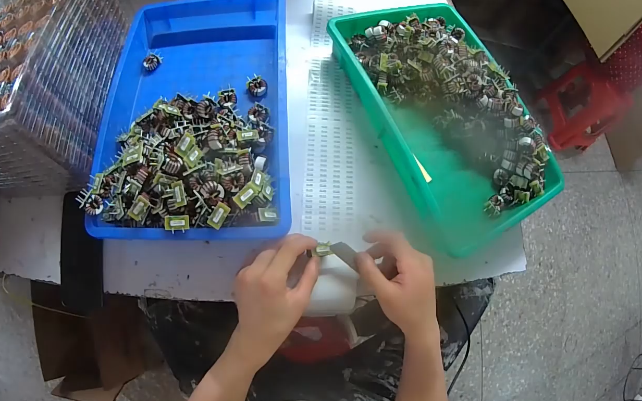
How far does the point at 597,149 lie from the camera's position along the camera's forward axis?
146.0 centimetres

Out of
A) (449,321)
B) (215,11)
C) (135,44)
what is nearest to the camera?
(135,44)

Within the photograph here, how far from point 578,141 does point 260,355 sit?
195.3 centimetres

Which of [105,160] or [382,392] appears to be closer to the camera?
[105,160]

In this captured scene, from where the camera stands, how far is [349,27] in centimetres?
43.3

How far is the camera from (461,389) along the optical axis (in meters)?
1.00

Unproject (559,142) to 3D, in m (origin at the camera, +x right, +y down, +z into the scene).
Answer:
(1.325, -0.299, 1.399)

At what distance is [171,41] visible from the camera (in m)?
0.47

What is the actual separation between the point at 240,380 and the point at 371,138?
35.7 centimetres

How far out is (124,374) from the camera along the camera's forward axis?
752 mm

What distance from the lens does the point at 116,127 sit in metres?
0.36

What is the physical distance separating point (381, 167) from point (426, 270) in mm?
155

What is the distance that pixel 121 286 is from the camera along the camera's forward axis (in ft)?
1.12

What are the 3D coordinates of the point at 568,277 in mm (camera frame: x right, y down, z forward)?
(1206, 404, 1193)

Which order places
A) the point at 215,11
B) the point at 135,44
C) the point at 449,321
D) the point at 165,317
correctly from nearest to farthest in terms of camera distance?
the point at 135,44 → the point at 215,11 → the point at 165,317 → the point at 449,321

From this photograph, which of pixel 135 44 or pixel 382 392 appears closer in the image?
pixel 135 44

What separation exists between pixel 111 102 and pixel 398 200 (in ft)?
1.32

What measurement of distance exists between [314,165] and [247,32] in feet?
0.84

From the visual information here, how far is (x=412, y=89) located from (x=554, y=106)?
4.886 ft

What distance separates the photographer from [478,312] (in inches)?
21.12

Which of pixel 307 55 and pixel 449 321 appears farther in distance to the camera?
pixel 449 321

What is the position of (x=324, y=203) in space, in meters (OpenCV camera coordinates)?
(0.004, 0.004, 0.401)

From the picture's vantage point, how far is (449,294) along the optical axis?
1.798 feet
